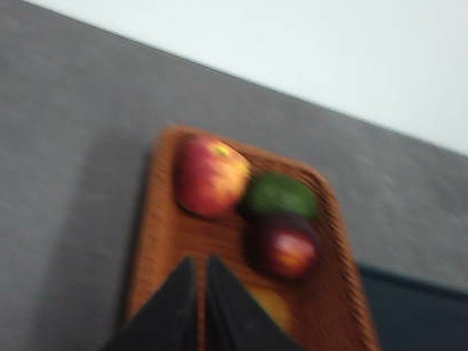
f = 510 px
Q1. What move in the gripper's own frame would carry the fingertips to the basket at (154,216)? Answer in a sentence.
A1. Measured from the fingertips in the gripper's frame, the basket at (154,216) lies 3.9 centimeters to the left, 12.5 centimeters down and 26.1 centimeters forward.

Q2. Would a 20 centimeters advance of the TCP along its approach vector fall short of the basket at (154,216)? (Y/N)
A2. Y.

